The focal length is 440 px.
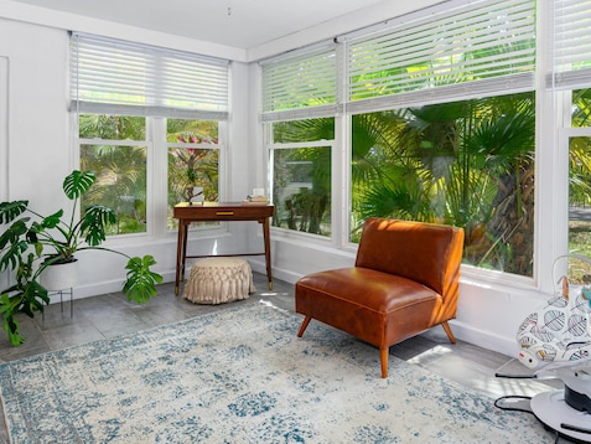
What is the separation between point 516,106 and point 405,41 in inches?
40.5

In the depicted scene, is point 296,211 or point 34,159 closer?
point 34,159

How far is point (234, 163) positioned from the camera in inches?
199

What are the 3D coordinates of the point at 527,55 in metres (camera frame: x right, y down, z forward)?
(1.47, -1.07, 2.93)

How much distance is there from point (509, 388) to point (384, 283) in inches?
34.2

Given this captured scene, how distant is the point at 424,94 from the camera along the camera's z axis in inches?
135

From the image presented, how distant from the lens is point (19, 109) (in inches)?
137

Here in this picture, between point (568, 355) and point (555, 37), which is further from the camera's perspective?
point (555, 37)

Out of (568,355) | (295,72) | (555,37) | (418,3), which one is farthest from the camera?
(295,72)

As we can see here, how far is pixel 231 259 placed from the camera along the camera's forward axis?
4108 mm

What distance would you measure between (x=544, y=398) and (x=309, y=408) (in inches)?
45.7

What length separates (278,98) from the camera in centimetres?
487

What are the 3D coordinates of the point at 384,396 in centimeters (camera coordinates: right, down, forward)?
(47, 93, 239)

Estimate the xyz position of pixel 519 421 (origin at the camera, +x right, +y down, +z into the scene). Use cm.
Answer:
(107, 96, 222)

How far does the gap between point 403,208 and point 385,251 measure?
68 centimetres

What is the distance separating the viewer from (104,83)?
4003mm

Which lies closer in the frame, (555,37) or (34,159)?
(555,37)

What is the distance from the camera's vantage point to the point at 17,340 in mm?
2796

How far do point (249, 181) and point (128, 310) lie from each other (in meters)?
2.20

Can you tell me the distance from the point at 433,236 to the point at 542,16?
59.5 inches

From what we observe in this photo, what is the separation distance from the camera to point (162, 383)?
2.41 metres

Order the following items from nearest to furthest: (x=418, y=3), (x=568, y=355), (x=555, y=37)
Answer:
(x=568, y=355) < (x=555, y=37) < (x=418, y=3)

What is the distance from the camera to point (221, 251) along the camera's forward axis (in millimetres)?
5002
